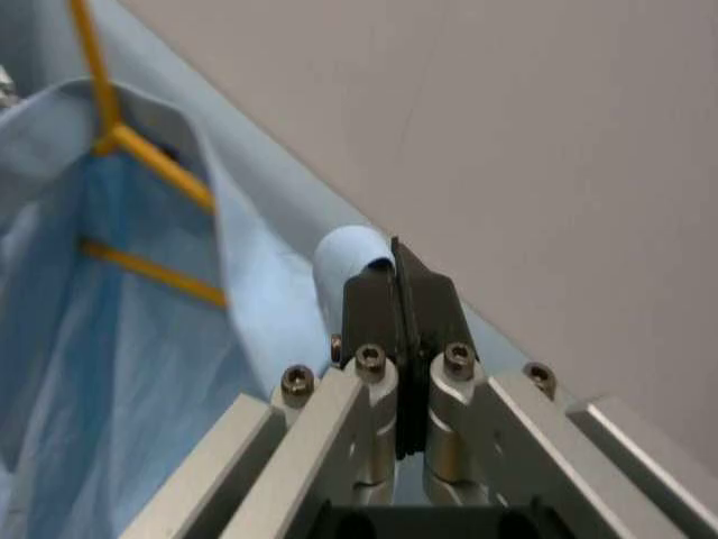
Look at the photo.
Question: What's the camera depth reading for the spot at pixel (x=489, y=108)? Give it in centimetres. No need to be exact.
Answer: approx. 61 cm

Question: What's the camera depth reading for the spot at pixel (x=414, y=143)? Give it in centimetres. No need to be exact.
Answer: approx. 68 cm

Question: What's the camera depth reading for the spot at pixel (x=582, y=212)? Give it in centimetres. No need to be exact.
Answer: approx. 56 cm

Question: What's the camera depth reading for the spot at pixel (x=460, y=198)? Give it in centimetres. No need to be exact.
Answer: approx. 65 cm

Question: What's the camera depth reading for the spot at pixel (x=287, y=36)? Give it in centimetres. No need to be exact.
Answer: approx. 78 cm

